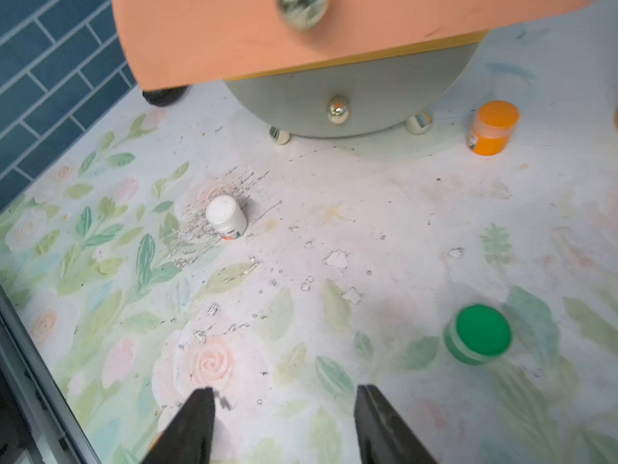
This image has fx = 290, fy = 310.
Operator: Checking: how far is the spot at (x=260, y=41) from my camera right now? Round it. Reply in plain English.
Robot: The spot at (x=260, y=41) is at a depth of 13 centimeters.
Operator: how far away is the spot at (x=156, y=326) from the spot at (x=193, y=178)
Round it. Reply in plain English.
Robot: From the spot at (x=193, y=178) to the spot at (x=156, y=326) it is 18 centimeters.
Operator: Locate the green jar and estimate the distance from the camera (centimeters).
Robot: (x=478, y=334), 20 centimeters
